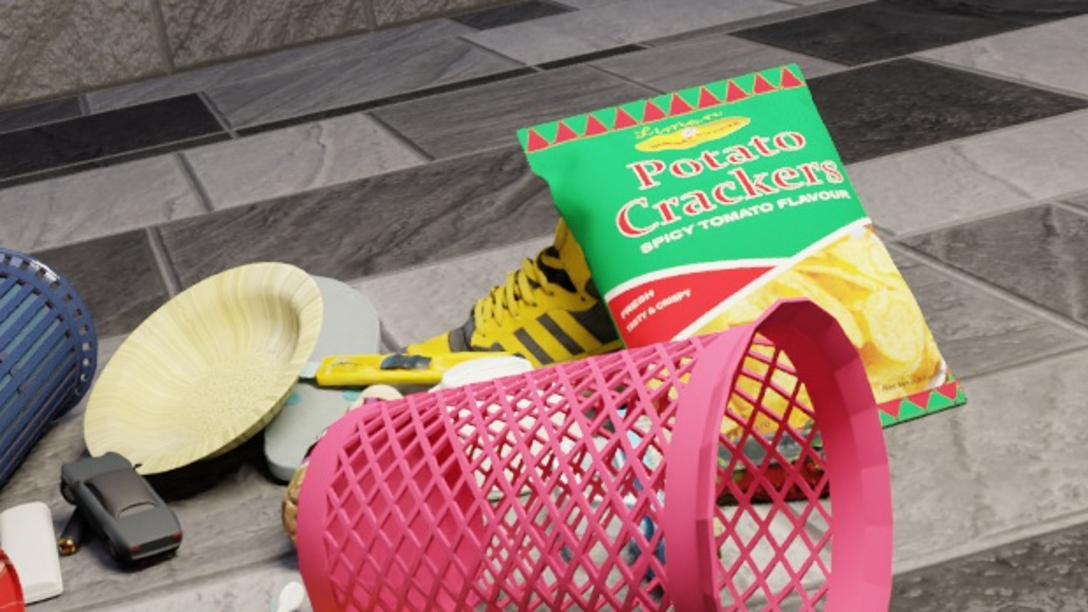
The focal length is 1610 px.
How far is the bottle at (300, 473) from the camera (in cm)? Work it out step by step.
Edge pixels: (392, 387), (286, 538)
Actual size across the line of sight ~ 11.0 cm
Size in pixels = sqrt((392 - 286)**2 + (538 - 387)**2) = 184 px
Depth = focal length * actual size / size in pixels = 1610 * 11.0 / 184 = 96.2 cm
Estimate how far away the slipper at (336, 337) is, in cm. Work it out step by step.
Edge pixels: (349, 284), (287, 482)
Actual size across the line of sight ~ 14.5 cm
Size in pixels = sqrt((349 - 287)**2 + (482 - 284)**2) = 207 px
Depth = focal length * actual size / size in pixels = 1610 * 14.5 / 207 = 112.8 cm
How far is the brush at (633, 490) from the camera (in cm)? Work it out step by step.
Edge pixels: (651, 413), (641, 583)
Actual size across the line of sight ~ 9.0 cm
Size in pixels = sqrt((651 - 641)**2 + (583 - 413)**2) = 170 px
Depth = focal length * actual size / size in pixels = 1610 * 9.0 / 170 = 85.2 cm
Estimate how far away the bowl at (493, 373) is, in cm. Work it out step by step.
Edge pixels: (484, 355), (534, 455)
Actual size across the line of sight ~ 6.9 cm
Size in pixels = sqrt((534 - 484)**2 + (455 - 355)**2) = 112 px
Depth = focal length * actual size / size in pixels = 1610 * 6.9 / 112 = 99.2 cm
